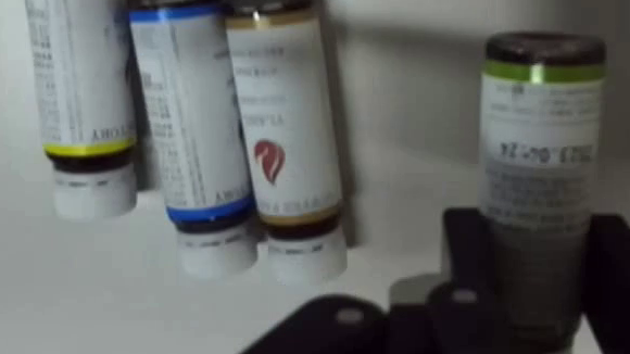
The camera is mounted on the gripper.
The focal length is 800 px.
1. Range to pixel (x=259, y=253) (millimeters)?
The camera is 242mm from pixel (x=259, y=253).
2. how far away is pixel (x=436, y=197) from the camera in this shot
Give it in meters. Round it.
Around 0.23m.
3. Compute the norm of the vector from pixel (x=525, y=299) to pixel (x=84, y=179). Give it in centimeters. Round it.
Roughly 12cm.
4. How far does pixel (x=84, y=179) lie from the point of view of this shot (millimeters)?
218mm or so.
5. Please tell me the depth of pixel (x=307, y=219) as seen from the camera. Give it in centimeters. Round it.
Around 22cm.
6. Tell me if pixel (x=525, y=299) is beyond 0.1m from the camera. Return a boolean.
true
